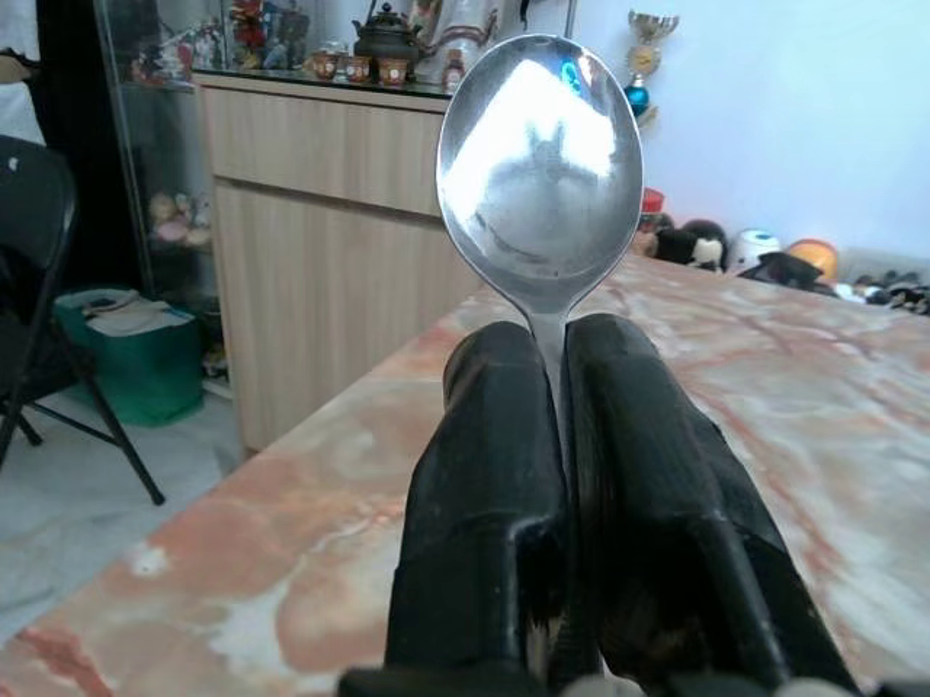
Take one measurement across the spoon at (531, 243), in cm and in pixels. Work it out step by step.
Actual size ≈ 3.5 cm
Edge pixels: (443, 218), (614, 267)
Size in the image = √((614 − 443)² + (267 − 218)²) = 178 px
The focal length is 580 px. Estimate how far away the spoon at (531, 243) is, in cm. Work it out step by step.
Depth = focal length × actual size / size in the image = 580 × 3.5 / 178 = 11.4 cm
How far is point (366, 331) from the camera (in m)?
1.036
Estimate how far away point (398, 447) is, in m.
0.362
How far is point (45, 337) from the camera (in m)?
0.985
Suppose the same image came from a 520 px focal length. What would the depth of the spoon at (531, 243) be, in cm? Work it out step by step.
Depth = focal length × actual size / size in the image = 520 × 3.5 / 178 = 10.2 cm
